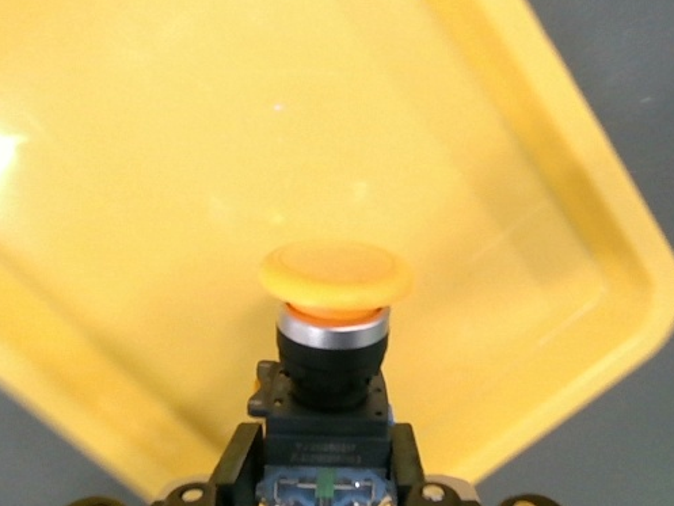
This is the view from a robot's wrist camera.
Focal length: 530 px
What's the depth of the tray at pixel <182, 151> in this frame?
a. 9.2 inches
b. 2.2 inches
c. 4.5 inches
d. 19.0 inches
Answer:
a.
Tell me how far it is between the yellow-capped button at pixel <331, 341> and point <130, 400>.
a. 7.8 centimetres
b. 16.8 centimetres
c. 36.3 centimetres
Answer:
b.
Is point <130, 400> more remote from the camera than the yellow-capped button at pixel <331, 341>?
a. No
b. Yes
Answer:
b.
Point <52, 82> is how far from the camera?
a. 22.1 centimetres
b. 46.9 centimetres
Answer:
a.
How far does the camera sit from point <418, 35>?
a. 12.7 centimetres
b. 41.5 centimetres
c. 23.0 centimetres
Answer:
c.
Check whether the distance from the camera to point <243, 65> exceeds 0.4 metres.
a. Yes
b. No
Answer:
b.
